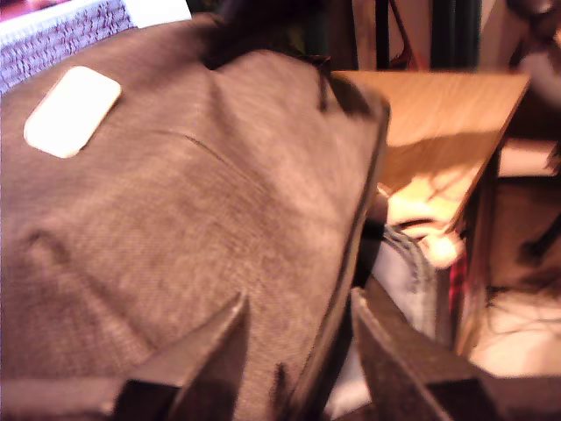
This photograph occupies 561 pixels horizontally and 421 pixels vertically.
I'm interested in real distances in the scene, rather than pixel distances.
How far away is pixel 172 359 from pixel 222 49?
0.217 metres

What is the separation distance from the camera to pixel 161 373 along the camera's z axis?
0.269 feet

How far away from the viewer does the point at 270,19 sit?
0.249m

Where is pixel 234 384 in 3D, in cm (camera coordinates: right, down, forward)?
(-1.5, 4.7, 11.2)

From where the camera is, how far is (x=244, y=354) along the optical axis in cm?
12.2

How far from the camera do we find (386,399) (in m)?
0.098

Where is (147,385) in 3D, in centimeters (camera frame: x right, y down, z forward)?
(-2.3, 2.9, 6.7)

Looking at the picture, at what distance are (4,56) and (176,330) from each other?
0.495 metres

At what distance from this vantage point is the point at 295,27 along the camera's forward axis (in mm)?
250

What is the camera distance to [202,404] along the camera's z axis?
0.286 ft

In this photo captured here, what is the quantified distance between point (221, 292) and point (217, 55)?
154 millimetres

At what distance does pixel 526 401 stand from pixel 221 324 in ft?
0.236

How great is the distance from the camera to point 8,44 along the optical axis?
0.486m

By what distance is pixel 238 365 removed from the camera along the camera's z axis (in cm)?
11.5

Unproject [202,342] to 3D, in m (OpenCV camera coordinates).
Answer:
(-0.020, 0.030, 0.095)

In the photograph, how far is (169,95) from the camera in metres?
0.235

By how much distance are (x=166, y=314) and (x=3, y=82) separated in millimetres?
481
